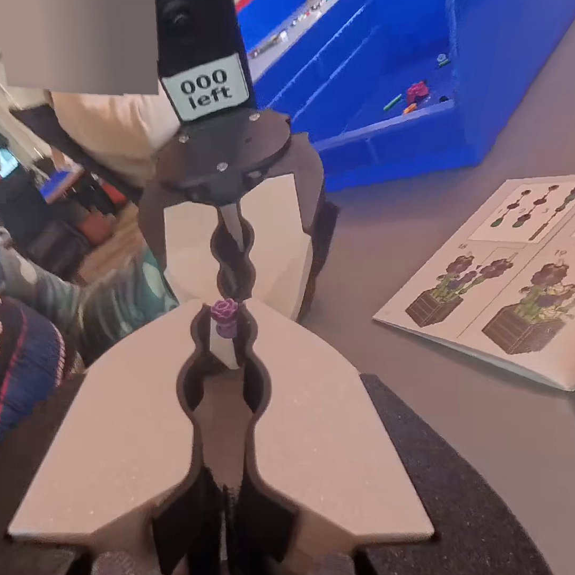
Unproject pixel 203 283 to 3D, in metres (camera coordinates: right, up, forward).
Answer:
(-0.036, 0.000, 0.172)

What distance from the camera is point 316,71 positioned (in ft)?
1.552

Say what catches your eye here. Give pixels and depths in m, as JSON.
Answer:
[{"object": "blue bin", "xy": [493, 43], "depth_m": 0.296}]

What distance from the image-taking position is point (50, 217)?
263.1cm

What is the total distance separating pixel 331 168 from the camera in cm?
37.1

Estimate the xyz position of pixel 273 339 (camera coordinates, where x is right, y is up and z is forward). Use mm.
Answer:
(-5, -14, 107)

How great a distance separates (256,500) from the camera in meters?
0.068

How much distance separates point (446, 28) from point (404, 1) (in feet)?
0.179

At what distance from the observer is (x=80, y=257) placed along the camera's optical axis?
8.876ft

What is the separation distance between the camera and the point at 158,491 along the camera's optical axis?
64mm

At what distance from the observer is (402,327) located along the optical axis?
23.3 cm

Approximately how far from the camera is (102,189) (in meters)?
4.619

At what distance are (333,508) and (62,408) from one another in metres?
0.055
